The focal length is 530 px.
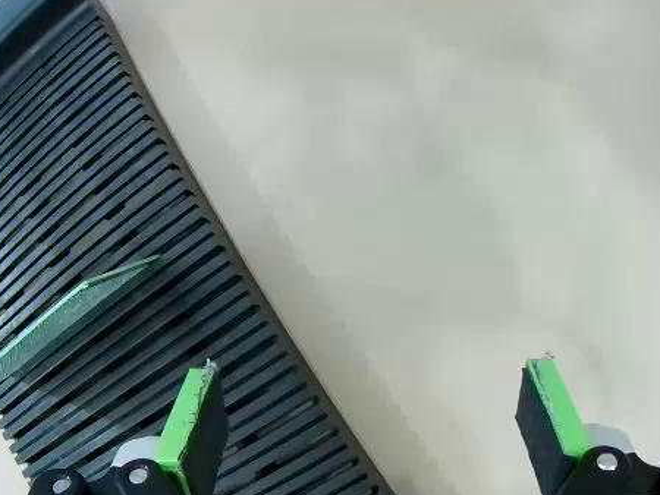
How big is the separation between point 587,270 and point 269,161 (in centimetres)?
16.3

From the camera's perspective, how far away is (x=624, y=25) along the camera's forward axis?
0.234m

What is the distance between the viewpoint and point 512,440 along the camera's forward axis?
0.227 m

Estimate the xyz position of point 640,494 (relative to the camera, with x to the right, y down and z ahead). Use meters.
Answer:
(0.057, 0.048, 0.081)

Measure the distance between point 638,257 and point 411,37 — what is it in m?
0.158

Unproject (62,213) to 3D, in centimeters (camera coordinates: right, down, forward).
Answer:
(-14.1, -1.7, 25.5)

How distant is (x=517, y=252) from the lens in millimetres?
235

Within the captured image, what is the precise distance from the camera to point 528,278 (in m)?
0.233

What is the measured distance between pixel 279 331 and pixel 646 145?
0.200m

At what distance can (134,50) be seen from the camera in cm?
28.3

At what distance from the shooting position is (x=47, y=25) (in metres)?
0.266

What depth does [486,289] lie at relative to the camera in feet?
0.775

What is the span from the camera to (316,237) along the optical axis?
0.253 meters

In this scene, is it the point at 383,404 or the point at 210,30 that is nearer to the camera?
the point at 383,404

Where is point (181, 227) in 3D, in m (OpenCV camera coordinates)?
(-0.070, -0.009, 0.244)

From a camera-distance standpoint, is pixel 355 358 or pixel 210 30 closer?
pixel 355 358

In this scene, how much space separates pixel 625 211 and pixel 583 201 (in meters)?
0.023

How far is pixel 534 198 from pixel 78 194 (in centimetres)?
22.7

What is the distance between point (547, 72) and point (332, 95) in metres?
0.109

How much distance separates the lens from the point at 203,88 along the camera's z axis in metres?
0.272
